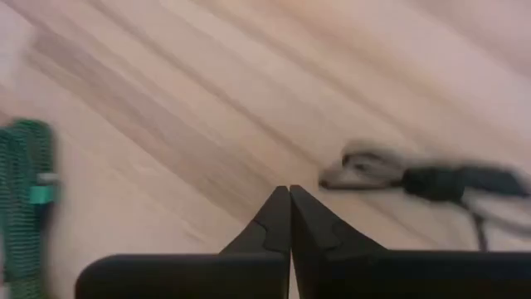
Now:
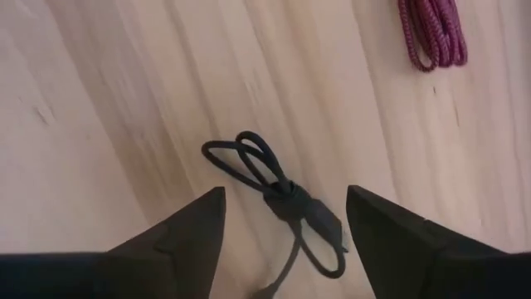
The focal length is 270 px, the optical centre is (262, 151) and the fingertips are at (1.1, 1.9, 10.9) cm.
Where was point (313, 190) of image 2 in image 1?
[452, 163]
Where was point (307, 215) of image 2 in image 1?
[466, 183]
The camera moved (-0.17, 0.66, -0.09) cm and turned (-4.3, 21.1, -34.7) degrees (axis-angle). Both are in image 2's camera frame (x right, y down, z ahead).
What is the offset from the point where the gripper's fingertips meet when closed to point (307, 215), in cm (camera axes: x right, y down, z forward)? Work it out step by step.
Same point in image 1: (466, 183)
Lens distortion: small
Corrected for the turn = (466, 183) rotated by (4.3, -21.1, 34.7) degrees = (305, 226)
Shift in y = 226 - 215 = 11 px
Pixels from centre = 226 - 151 = 75 px
Depth = (focal length × move down - pixels from centre × move ahead) / shift = (270 × 0.66 - 75 × (-0.09)) / 11 = (178.2 - (-6.75)) / 11 = 184.95 / 11 = 16.8 cm
Right of the camera = (x - centre x) × depth / focal length = (307 - 262) × 16.8 / 270 = 2.8 cm
Down from the camera = (y - centre y) × depth / focal length = (215 - 151) × 16.8 / 270 = 4.0 cm
Offset = (right, down, depth) - fingertips = (2.8, 4.0, 16.8) - (1.1, 1.9, 10.9) = (1.7, 2.1, 5.9) cm
Between the fingers? no
